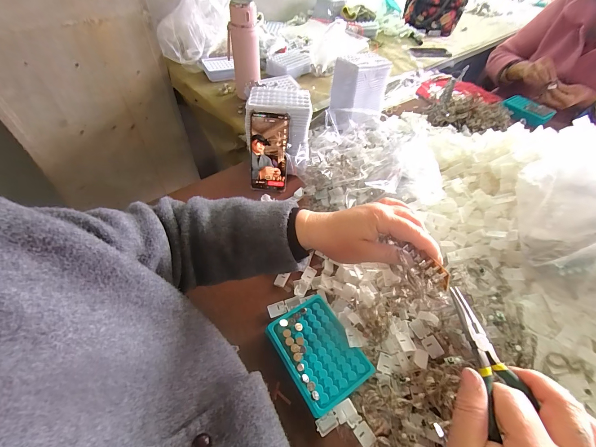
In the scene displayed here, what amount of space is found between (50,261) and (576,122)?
859mm

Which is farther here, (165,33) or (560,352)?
(165,33)

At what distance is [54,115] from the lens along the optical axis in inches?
29.87

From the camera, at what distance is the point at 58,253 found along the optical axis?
20.1 centimetres

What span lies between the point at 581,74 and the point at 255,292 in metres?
1.439

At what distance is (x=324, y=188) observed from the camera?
0.530 m

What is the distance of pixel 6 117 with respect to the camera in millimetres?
704

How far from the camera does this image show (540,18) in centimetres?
106.2

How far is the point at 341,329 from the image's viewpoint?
1.312ft

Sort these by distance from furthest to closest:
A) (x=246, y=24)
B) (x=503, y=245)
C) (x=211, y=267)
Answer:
(x=246, y=24), (x=503, y=245), (x=211, y=267)

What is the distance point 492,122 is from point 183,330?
3.155ft

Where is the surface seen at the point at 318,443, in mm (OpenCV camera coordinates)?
(25, 270, 328)

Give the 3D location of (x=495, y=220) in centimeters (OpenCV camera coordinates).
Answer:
(35.3, -0.4, 48.8)

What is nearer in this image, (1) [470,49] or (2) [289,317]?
(2) [289,317]

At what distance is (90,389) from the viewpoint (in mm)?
184

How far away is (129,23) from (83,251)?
82.8cm

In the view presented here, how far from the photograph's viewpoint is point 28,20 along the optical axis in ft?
2.097

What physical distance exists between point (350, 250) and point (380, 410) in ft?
0.787

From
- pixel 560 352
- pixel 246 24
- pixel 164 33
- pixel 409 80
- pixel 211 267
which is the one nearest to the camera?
pixel 211 267

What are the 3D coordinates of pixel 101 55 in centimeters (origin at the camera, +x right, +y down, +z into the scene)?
(-54.4, -46.5, 74.5)

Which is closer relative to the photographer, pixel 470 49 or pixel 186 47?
pixel 186 47

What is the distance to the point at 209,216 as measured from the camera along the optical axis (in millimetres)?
330

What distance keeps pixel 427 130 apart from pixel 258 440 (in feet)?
2.765
